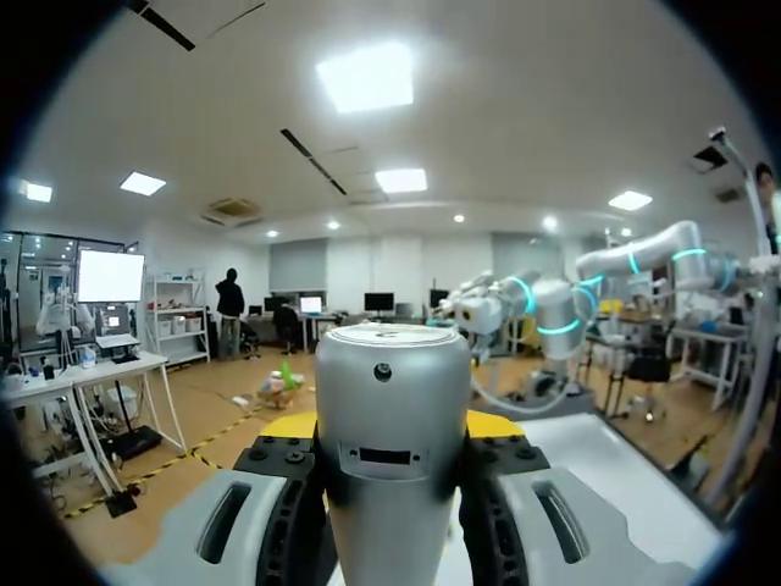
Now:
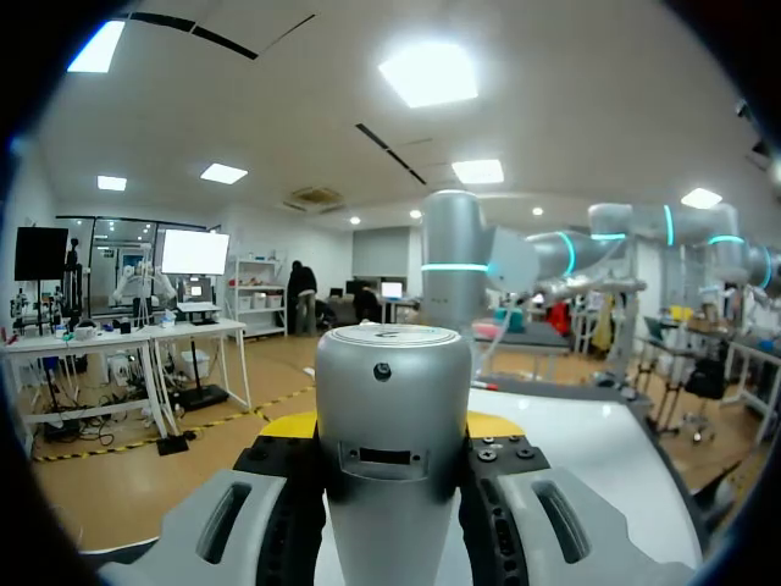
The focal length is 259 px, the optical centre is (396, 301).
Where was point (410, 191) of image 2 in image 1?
[330, 201]
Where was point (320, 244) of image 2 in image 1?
[237, 260]
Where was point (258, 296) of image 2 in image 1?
[177, 319]
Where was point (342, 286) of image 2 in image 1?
[260, 303]
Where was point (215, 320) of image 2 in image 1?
[136, 355]
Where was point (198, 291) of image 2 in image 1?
[116, 321]
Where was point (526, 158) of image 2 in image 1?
[453, 166]
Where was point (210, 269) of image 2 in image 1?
[127, 296]
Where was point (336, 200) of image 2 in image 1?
[254, 213]
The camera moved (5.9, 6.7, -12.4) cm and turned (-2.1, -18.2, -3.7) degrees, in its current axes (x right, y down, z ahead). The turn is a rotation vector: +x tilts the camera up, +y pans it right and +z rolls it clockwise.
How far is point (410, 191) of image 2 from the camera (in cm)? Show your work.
In image 1: (330, 201)
Lens distortion: too large to triangulate
Depth ~ 386.8 cm
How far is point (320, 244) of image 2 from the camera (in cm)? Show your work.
In image 1: (237, 260)
Lens distortion: too large to triangulate
Depth ~ 574.3 cm
